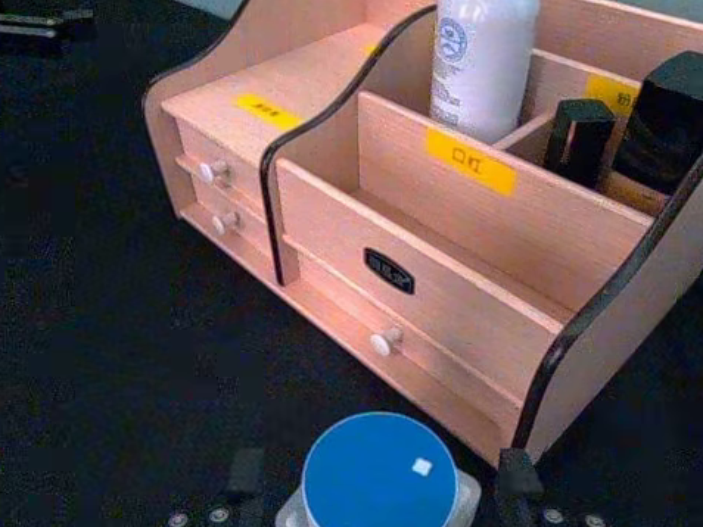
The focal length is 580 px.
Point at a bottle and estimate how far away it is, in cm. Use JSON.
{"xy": [487, 11], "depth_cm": 23.8}
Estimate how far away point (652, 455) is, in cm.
25.9
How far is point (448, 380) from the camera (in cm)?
27.6
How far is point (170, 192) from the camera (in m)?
0.379
